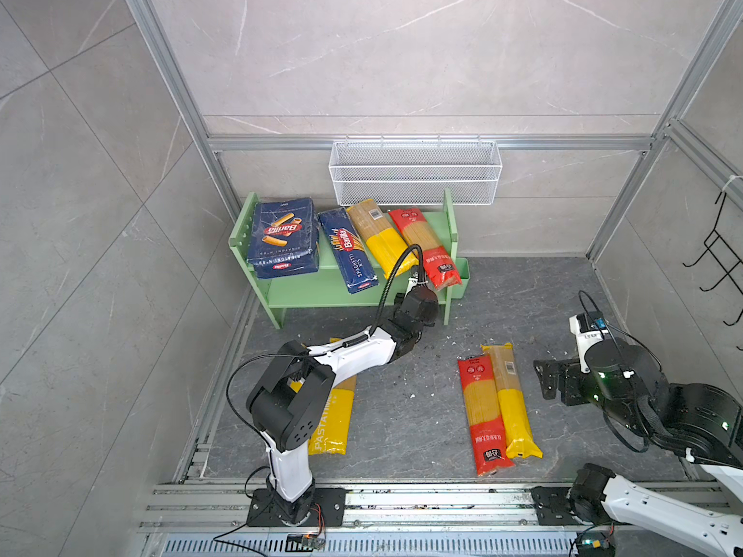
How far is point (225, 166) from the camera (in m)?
1.002
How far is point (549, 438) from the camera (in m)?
0.847
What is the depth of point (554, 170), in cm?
101.8
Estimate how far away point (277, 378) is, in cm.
50.2
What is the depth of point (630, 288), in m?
1.095
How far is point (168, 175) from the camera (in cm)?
80.7
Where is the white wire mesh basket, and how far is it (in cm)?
(357, 179), 95.2 cm
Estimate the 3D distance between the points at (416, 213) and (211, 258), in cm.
59.2
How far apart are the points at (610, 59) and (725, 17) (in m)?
0.210
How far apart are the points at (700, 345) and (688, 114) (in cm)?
55.5
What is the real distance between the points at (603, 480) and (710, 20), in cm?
96.8
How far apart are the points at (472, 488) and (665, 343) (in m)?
0.657
